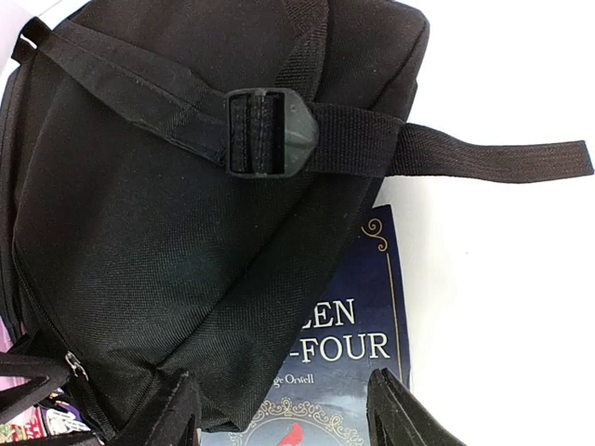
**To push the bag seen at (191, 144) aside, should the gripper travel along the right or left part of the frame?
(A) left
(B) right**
(A) left

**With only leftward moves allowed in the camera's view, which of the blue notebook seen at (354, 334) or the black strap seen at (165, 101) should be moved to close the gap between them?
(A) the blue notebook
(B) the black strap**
(A) the blue notebook

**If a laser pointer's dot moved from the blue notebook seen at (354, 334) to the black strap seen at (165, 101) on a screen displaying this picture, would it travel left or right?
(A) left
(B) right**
(A) left

